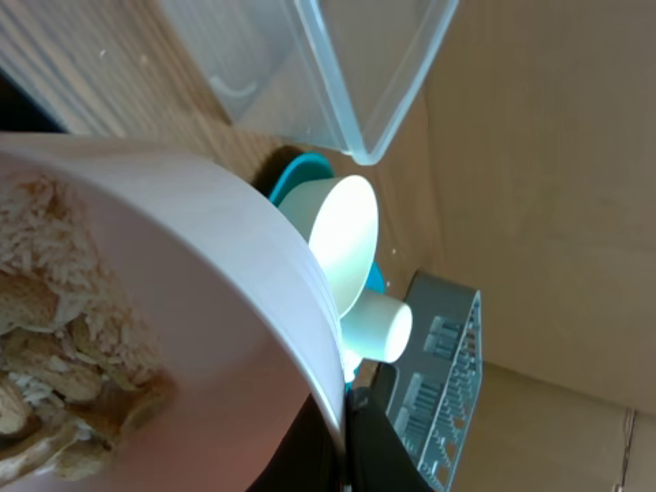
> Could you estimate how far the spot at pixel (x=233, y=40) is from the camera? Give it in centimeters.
It's roughly 27.0 centimeters from the lens.
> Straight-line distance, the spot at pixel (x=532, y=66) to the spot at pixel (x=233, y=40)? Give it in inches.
Around 14.7 inches, point to point.
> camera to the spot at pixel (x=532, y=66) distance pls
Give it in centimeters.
49.2 centimeters from the camera.
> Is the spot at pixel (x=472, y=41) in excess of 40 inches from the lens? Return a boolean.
False
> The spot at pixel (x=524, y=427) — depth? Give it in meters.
Estimated at 1.235 meters.
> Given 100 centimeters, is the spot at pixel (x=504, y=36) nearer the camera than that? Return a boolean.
True
